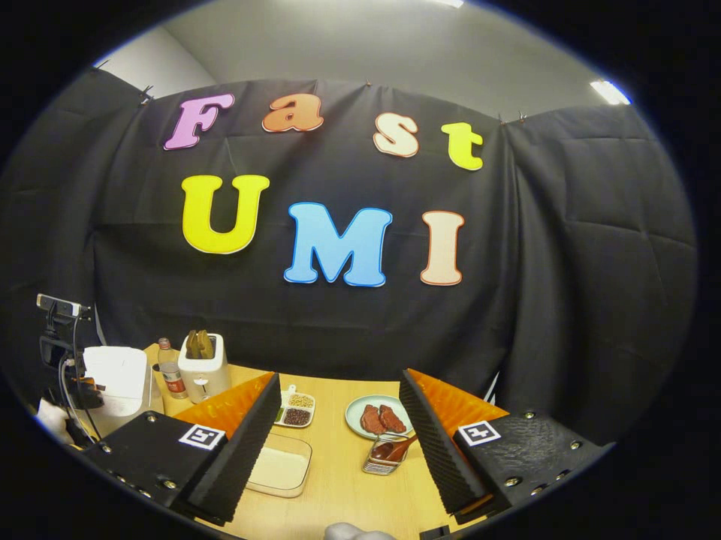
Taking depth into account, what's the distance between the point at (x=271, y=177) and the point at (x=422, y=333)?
Close to 820 mm.
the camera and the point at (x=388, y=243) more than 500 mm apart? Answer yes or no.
Yes
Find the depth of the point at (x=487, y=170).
Its depth is about 864 mm.
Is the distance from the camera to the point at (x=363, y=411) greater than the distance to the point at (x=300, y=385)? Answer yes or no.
No
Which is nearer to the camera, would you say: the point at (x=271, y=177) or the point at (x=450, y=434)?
The nearer one is the point at (x=450, y=434).
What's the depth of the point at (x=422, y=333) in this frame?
It's roughly 846 mm from the lens.
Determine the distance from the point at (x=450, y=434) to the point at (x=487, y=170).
Best guess: 1107 mm.
